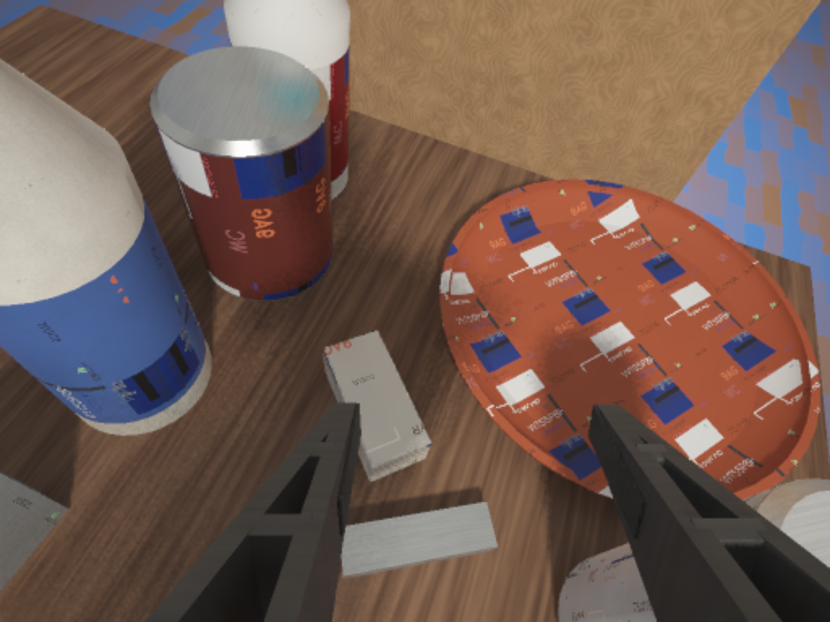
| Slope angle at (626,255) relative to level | 0 degrees |
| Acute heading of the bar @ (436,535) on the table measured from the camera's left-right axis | 11 degrees |
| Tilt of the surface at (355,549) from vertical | 90 degrees |
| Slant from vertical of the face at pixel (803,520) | 90 degrees |
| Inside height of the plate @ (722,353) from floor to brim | 15 mm |
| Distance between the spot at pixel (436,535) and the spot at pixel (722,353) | 202 mm |
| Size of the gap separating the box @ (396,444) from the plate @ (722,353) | 30 mm |
